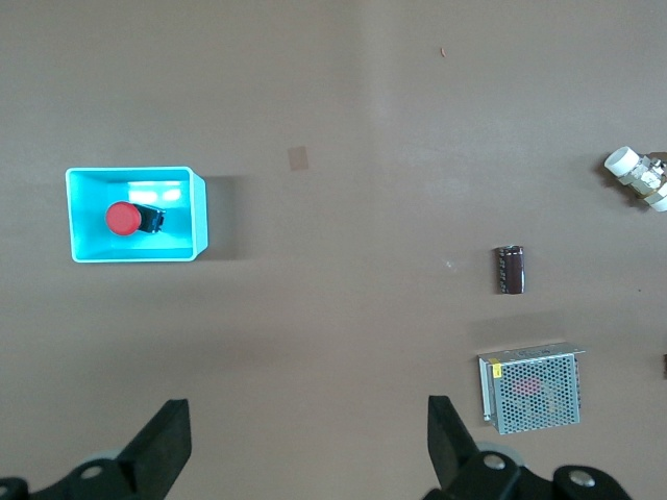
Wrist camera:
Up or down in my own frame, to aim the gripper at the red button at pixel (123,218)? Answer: up
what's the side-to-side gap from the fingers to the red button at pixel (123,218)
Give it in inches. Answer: left 9.1 in
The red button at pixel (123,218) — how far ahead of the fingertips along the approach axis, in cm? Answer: 29.7 cm
